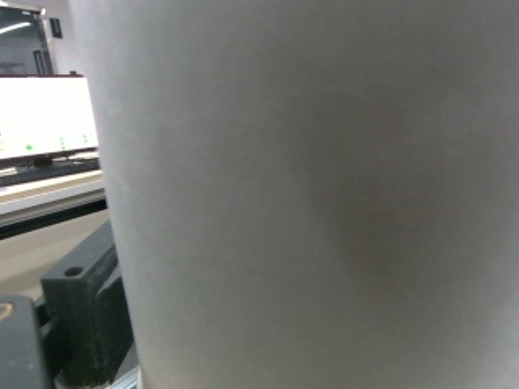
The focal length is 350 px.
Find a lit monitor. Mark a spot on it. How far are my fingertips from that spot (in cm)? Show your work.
Where the fingertips would meet: pixel (307, 218), depth ≈ 11.4 cm
Lit monitor: pixel (15, 117), depth ≈ 146.4 cm
Ahead = object depth − fingertip depth = 146.4 − 11.4 = 135.0 cm
Right of the fingertips ≈ -111.0 cm
Down from the fingertips ≈ -33.2 cm
Distance = √(ahead² + right² + down²) = √(135.0² + (-111.0)² + (-33.2)²) = 177.9 cm
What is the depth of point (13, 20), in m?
3.097
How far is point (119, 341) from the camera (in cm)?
7.4
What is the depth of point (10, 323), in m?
0.060
